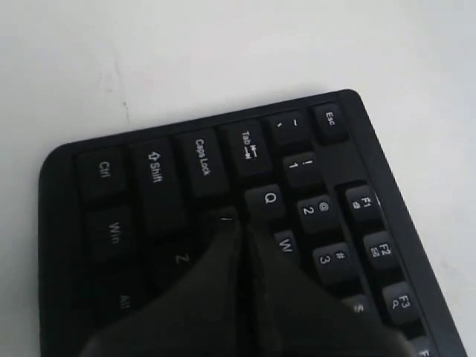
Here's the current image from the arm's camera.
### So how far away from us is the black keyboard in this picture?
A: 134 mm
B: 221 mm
A

